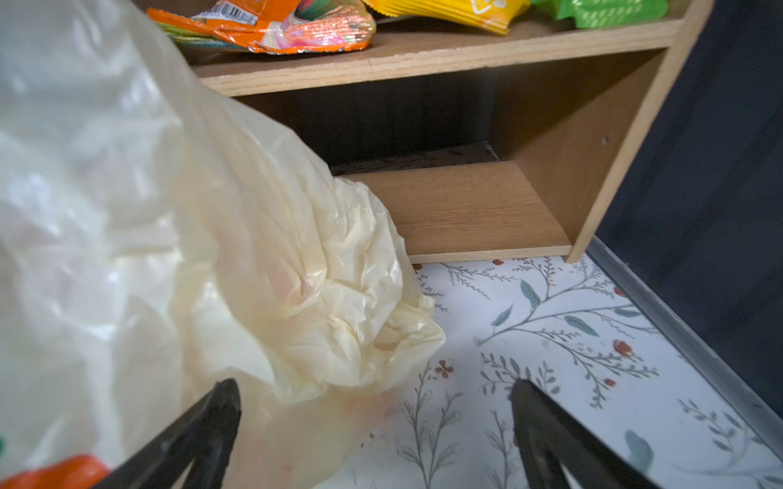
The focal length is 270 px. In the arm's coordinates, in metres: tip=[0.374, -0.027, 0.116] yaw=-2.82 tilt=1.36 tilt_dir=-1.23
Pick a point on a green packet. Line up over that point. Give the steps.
Green packet: pixel (599, 16)
Spot straight below the gripper: (388, 477)
Error right in the image: about 0.126 m
Error up in the image: about 0.139 m
Image right, in the arm's axes = (cos(yaw), sin(yaw)) = (cos(-2.82), sin(-2.82)) = (-0.949, -0.316)
Image up, in the arm's axes = (-sin(yaw), cos(yaw)) = (0.316, -0.949)
Move = error right * image right + error up * image up = 0.126 * (-0.949, -0.316) + 0.139 * (0.316, -0.949) = (-0.076, -0.172) m
Goal = tip + move = (0.374, -0.027) + (-0.076, -0.172) = (0.298, -0.199) m
Distance to move = sqrt((-0.076)^2 + (-0.172)^2) = 0.188 m
Lined up before the move (within 0.02 m)? 0.188 >= 0.02, so no
